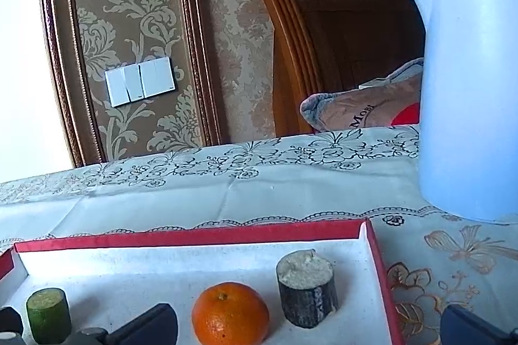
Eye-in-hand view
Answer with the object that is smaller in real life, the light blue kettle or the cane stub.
The cane stub.

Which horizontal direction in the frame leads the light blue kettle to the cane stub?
Left.

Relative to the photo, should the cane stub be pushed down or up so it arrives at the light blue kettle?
Up.

